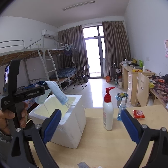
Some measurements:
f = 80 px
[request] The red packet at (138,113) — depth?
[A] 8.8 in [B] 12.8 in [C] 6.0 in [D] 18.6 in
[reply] [B]
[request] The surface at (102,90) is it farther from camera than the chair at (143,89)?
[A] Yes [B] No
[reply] [A]
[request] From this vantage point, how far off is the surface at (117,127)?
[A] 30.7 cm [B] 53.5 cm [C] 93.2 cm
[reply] [A]
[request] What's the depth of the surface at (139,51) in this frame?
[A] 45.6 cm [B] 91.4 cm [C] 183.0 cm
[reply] [C]
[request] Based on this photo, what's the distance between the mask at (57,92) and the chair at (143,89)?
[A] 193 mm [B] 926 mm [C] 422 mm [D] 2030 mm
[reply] [B]
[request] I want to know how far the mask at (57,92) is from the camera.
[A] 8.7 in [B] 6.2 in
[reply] [A]
